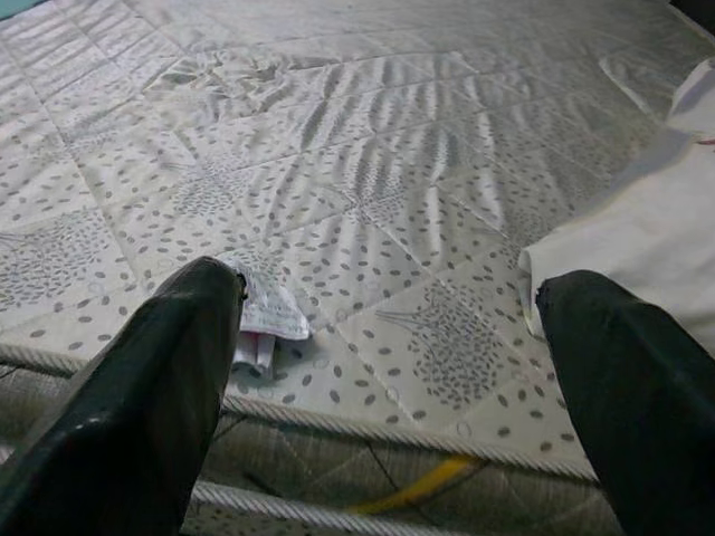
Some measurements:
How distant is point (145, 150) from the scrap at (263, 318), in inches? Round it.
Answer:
11 inches.
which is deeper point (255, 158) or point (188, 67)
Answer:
Point (188, 67).
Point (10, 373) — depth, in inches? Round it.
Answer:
11 inches.
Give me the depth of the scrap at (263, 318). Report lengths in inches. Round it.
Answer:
11 inches.
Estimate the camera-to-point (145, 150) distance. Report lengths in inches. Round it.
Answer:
18 inches.
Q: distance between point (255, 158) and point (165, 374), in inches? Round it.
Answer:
17 inches.
